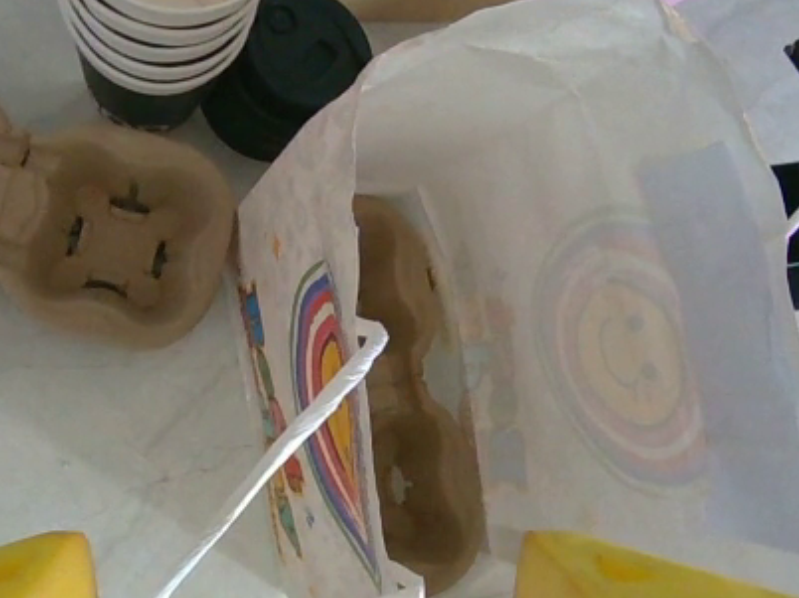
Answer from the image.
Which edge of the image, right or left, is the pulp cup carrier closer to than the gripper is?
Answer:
right
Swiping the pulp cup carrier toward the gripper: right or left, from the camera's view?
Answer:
left
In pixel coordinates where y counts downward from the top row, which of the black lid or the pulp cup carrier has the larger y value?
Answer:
the pulp cup carrier
